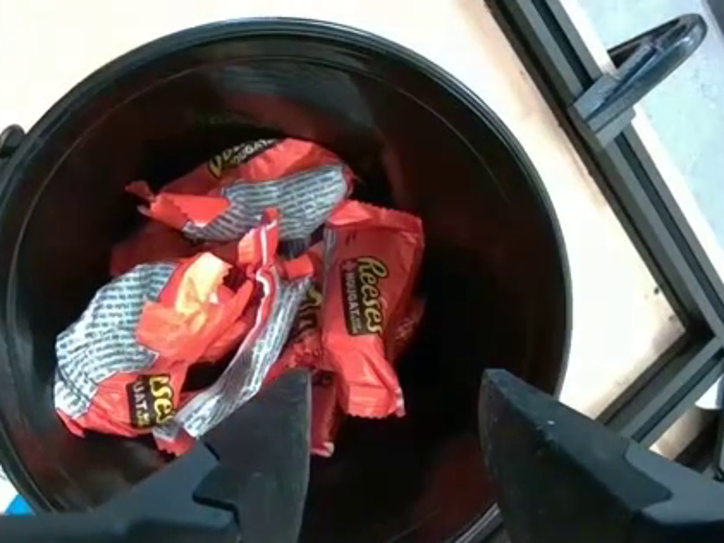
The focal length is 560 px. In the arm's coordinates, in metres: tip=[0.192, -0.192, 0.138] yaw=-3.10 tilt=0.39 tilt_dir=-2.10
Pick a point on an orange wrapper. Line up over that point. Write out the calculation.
Orange wrapper: pixel (372, 234)
Going straight down, the gripper lands at: (337, 352)
Error right in the picture ≈ 0.017 m
Error up in the picture ≈ 0.041 m
Picture right, in the arm's axes = (cos(yaw), sin(yaw)) = (cos(-3.10), sin(-3.10)) = (-0.999, -0.042)
Picture up, in the arm's axes = (-sin(yaw), cos(yaw)) = (0.042, -0.999)
Move = error right × picture right + error up × picture up = 0.017 × (-0.999, -0.042) + 0.041 × (0.042, -0.999) = (-0.015, -0.042) m
Goal = tip + move = (0.192, -0.192) + (-0.015, -0.042) = (0.177, -0.234) m
Distance to move = √((-0.015)² + (-0.042)²) = 0.045 m
Lined up before the move (within 0.02 m)? 0.045 ≥ 0.02, so no
